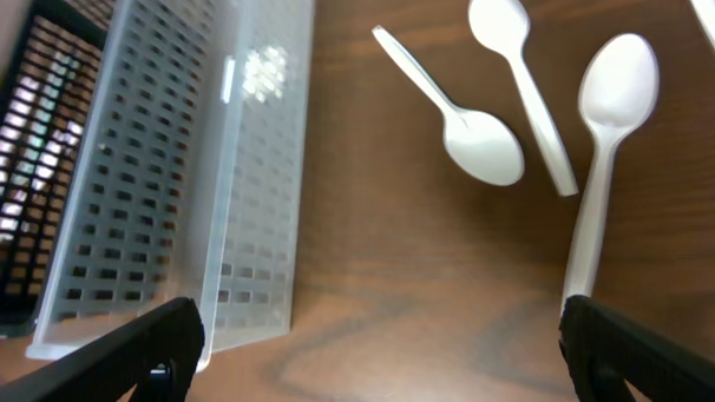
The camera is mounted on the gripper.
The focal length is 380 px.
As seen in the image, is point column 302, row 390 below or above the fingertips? below
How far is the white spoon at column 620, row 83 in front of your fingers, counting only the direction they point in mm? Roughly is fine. 159 mm
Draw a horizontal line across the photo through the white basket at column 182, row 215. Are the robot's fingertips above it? no
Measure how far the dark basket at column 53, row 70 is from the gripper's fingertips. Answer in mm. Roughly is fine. 399 mm
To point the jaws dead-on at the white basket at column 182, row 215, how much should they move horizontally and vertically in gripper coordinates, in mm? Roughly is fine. 158 mm to the left and 78 mm down
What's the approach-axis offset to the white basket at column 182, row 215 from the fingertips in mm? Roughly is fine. 201 mm
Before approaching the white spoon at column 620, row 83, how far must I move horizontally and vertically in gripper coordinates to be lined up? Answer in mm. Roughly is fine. 144 mm to the right and 35 mm up
